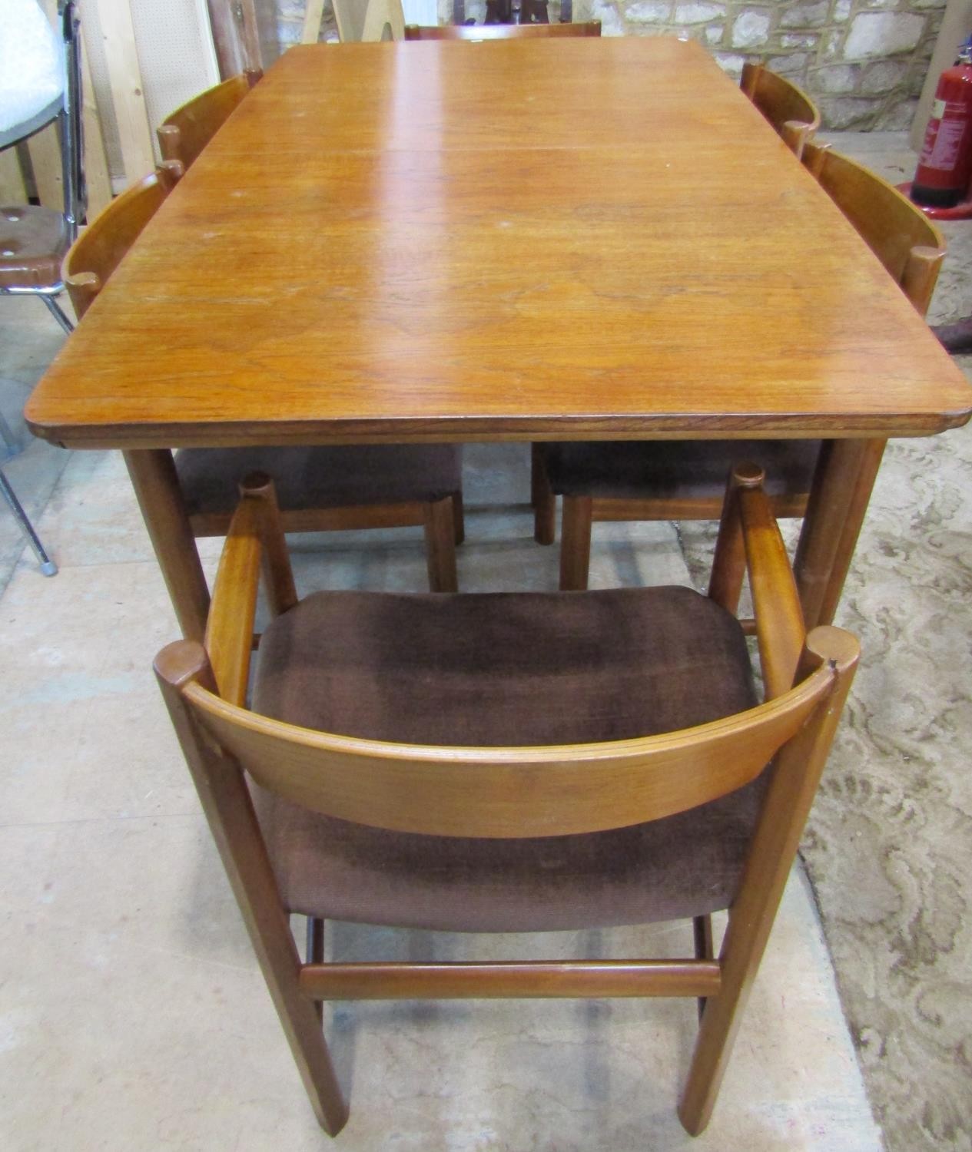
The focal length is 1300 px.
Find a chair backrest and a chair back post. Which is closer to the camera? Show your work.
Chair backrest: at (492, 773), depth ≈ 95.7 cm
Chair back post: at (768, 868), depth ≈ 119.3 cm
Compare the depths: 95.7 < 119.3
Closer: chair backrest
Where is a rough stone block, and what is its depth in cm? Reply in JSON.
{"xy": [882, 34], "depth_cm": 430.3}
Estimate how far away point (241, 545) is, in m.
1.395
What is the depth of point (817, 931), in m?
1.742
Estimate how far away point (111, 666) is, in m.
2.196
